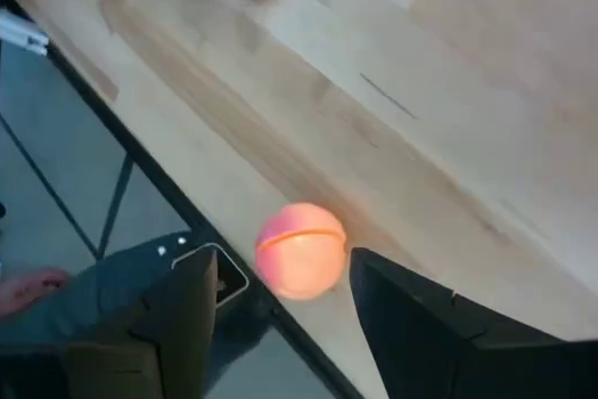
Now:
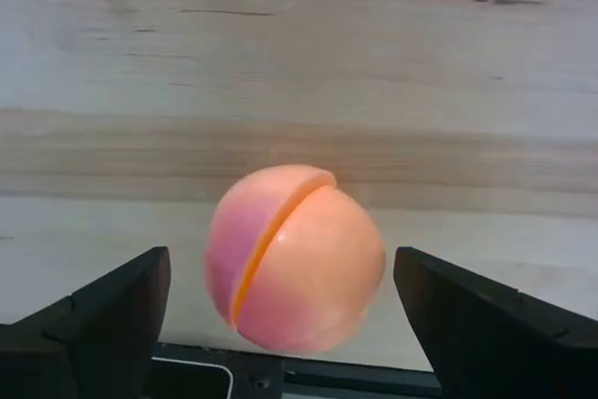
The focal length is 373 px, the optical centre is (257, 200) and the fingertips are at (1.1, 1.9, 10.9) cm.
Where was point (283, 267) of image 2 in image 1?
[287, 252]
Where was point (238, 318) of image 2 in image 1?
[258, 255]
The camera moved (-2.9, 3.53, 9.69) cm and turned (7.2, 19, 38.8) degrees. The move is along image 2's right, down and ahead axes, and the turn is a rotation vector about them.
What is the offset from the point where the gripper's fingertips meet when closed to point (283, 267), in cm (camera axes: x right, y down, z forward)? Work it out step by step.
Same point in image 1: (287, 252)
Lens distortion: small
With the camera's turn undone = (287, 252) rotated by (-7.2, -19, -38.8) degrees = (213, 308)
Parallax in x = 213 − 283 = -70 px
Pixels from centre = 213 − 257 = -44 px
Depth = (focal length × move right − pixels from centre × move ahead) / parallax = (373 × (-2.9) − (-44) × 9.69) / (-70) = (-1081.7 − (-426.36)) / (-70) = -655.34 / (-70) = 9.4 cm
Right of the camera = (x − centre x) × depth / focal length = (283 − 257) × 9.4 / 373 = 0.7 cm
Down from the camera = (y − centre y) × depth / focal length = (267 − 200) × 9.4 / 373 = 1.7 cm
From the fingertips = (right, down, depth) − fingertips = (0.7, 1.7, 9.4) − (1.1, 1.9, 10.9) = (-0.4, -0.2, -1.5) cm
Between the fingers? yes
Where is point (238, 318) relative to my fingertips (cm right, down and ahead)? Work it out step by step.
Same point in image 1: (258, 255)
Lens distortion: small
With the camera's turn undone = (258, 255) rotated by (-7.2, -19, -38.8) degrees = (192, 332)
Parallax in x = 192 − 238 = -46 px
Pixels from centre = 192 − 257 = -65 px
Depth = (focal length × move right − pixels from centre × move ahead) / parallax = (373 × (-2.9) − (-65) × 9.69) / (-46) = (-1081.7 − (-629.85)) / (-46) = -451.85 / (-46) = 9.8 cm
Right of the camera = (x − centre x) × depth / focal length = (238 − 257) × 9.8 / 373 = -0.5 cm
Down from the camera = (y − centre y) × depth / focal length = (318 − 200) × 9.8 / 373 = 3.1 cm
From the fingertips = (right, down, depth) − fingertips = (-0.5, 3.1, 9.8) − (1.1, 1.9, 10.9) = (-1.6, 1.2, -1.1) cm
Between the fingers? yes
